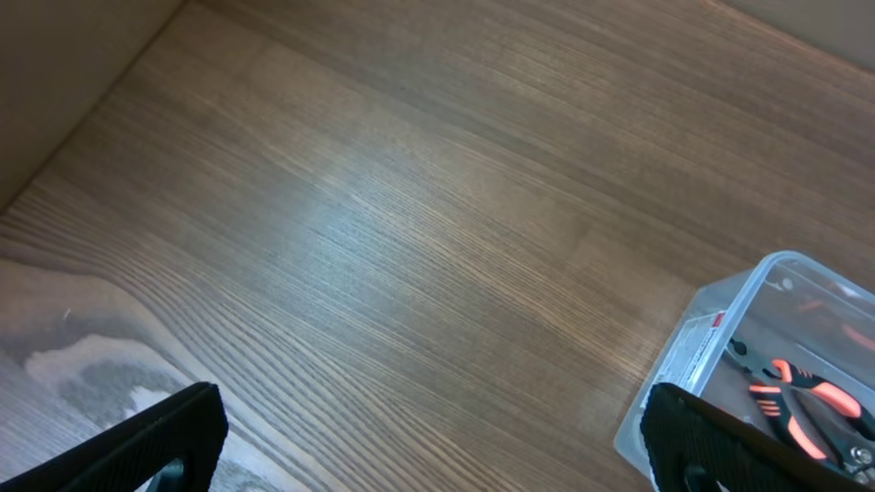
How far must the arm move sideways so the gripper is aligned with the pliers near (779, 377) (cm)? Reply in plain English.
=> Seen from the wrist camera, the pliers near (779, 377) are offset from the fingertips by 28.4 cm right.
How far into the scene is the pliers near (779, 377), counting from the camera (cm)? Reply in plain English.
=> The pliers near (779, 377) are at a depth of 36.4 cm.
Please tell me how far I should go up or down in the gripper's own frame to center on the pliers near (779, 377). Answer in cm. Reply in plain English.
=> The up/down offset of the pliers near (779, 377) from the tool axis, in the gripper's frame, is 18.5 cm down.
